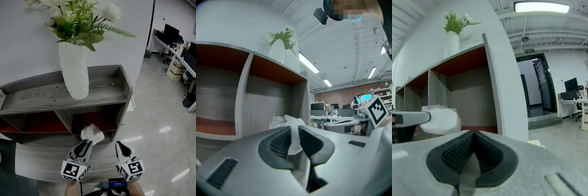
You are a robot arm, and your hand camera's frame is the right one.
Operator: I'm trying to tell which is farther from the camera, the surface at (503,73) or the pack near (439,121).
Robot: surface at (503,73)
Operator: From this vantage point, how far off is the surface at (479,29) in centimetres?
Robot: 33.1
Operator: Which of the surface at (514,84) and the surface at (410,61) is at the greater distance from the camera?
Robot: surface at (410,61)
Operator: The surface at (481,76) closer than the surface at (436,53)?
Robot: Yes
